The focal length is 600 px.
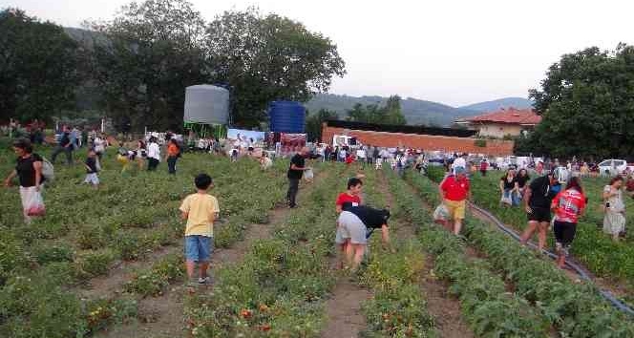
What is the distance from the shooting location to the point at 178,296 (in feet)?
23.6

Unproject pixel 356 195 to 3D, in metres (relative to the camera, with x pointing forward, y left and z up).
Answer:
(9.12, -0.60, -0.40)

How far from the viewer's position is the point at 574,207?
420 inches

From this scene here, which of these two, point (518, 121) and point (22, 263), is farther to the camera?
point (518, 121)

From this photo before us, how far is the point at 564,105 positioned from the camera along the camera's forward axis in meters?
46.1

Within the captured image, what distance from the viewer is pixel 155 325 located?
20.4 ft

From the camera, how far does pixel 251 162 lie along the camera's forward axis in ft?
104

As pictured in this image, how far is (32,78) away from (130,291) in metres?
45.1

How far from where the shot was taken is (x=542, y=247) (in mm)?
12000

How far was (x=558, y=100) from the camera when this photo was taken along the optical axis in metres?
50.1

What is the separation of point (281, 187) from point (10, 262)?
1331cm

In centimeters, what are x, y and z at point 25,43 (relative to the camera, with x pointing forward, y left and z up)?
(4578, 2208, 950)

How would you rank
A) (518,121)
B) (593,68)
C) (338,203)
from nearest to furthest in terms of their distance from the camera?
1. (338,203)
2. (593,68)
3. (518,121)

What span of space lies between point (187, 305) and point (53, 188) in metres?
10.8

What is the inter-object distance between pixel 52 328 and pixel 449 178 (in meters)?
8.81

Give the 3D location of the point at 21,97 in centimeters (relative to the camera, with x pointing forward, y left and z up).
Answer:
(4697, 2295, 552)

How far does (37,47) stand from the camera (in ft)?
152

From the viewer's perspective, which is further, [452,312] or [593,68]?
[593,68]

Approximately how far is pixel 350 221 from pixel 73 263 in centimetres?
381

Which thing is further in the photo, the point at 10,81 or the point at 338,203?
the point at 10,81

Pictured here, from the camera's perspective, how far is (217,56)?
52.1 meters

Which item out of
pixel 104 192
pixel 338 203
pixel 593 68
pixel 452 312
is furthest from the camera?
pixel 593 68

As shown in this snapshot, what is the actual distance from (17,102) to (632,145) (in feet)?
157
